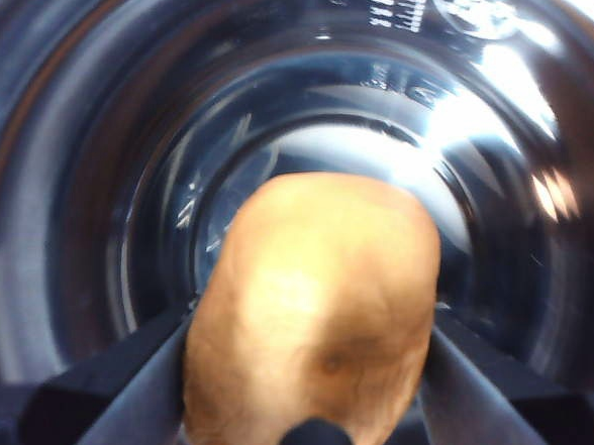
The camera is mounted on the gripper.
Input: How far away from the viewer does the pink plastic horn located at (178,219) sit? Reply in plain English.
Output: I can't spot any pink plastic horn.
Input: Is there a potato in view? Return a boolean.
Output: true
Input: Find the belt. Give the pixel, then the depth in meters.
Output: I can't find the belt in this picture.
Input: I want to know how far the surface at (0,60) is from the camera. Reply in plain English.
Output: About 0.113 metres from the camera.
